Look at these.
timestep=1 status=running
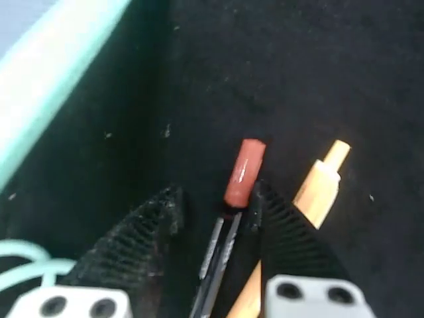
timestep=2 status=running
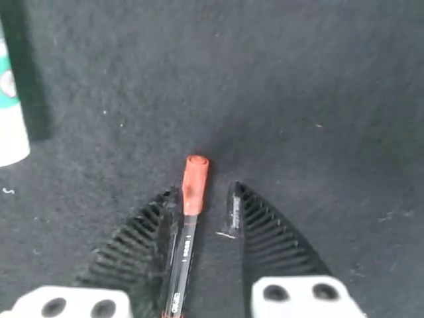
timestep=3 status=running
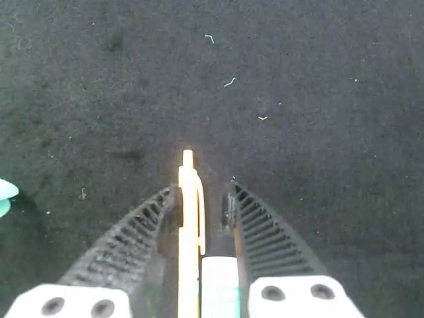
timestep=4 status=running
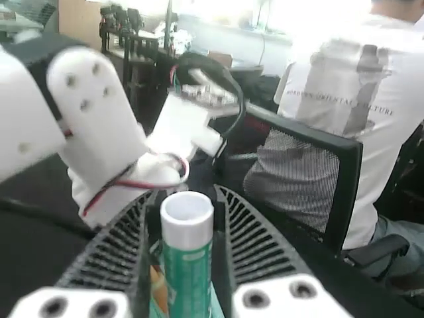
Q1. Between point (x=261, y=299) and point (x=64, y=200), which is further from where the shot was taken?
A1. point (x=64, y=200)

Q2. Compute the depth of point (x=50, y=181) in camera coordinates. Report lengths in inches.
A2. 21.2

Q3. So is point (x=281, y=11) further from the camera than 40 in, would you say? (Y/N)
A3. Y

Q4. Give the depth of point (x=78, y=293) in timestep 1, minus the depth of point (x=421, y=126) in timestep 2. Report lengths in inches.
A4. -1.7

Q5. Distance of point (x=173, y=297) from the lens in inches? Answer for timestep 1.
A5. 5.5

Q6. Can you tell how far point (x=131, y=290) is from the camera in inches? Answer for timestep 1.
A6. 3.2

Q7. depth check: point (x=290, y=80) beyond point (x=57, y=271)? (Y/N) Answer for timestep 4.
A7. Y

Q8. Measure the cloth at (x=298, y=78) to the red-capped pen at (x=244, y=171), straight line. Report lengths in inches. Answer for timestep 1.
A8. 1.6

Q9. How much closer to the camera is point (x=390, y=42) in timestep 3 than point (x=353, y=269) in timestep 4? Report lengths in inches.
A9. 11.2

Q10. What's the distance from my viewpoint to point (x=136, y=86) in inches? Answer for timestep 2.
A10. 4.5

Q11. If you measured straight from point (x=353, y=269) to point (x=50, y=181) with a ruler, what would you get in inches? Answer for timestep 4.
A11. 21.0

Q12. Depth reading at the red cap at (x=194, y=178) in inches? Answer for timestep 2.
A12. 4.9

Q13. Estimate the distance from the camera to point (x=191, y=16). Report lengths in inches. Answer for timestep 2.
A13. 4.1

